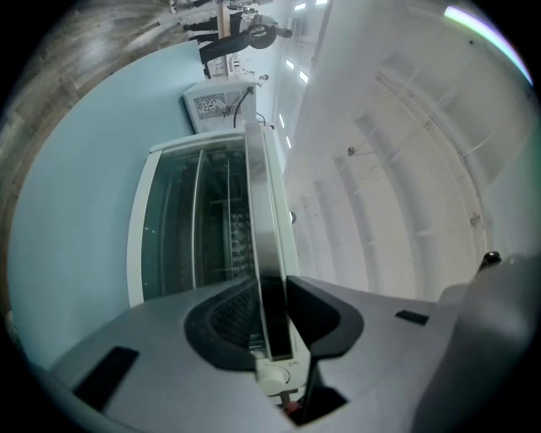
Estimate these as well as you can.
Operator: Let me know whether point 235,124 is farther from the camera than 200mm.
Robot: yes
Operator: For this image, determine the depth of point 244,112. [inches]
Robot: 14.0in
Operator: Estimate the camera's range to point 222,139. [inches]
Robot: 7.8in
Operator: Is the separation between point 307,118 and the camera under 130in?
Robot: yes
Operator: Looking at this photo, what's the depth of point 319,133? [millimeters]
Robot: 2732mm
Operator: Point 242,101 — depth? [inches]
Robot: 12.8in
